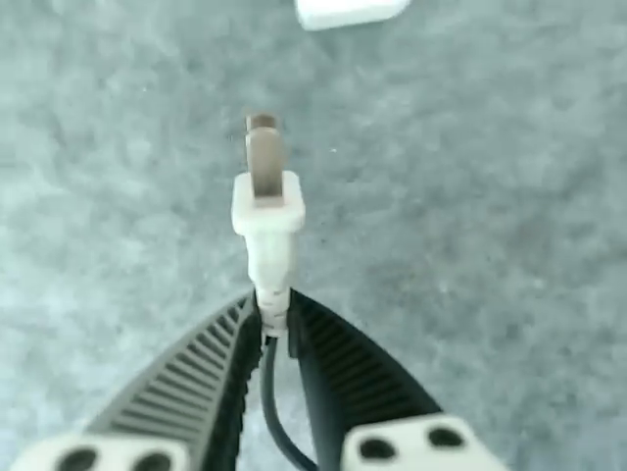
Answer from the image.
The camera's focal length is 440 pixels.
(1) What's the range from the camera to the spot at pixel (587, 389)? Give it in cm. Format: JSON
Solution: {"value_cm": 15.5}
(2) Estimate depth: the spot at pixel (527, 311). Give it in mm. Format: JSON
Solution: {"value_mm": 148}
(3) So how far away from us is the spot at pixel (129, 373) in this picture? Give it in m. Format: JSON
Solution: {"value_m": 0.165}
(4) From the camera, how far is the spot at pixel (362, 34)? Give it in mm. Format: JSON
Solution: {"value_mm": 124}
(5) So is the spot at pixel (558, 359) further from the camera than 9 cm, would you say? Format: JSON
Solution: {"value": true}
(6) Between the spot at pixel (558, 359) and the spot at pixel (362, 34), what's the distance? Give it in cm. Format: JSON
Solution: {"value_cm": 12.4}
